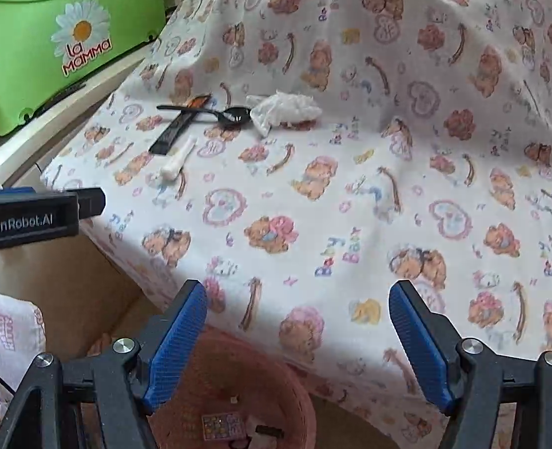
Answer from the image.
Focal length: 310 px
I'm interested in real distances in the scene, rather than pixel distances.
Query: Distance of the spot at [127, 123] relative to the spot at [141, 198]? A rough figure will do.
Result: About 6 inches.
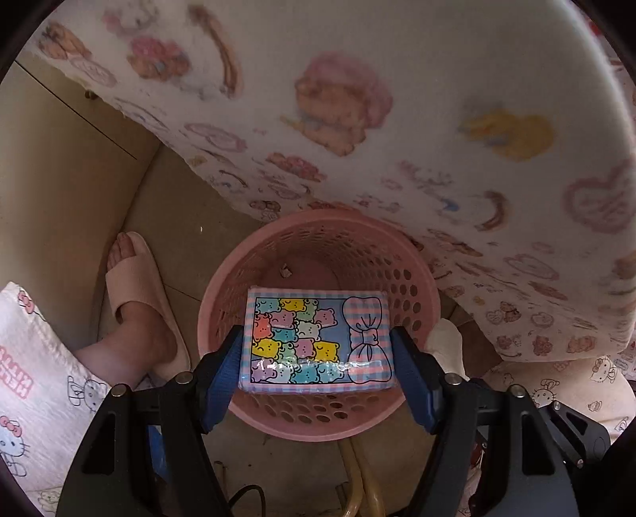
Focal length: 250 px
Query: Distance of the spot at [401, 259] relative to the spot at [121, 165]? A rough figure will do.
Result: About 16 inches.
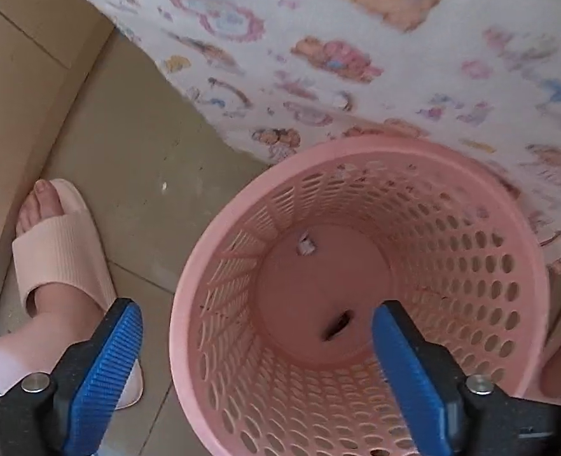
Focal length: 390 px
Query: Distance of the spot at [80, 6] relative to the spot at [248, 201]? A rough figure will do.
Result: About 12 inches.
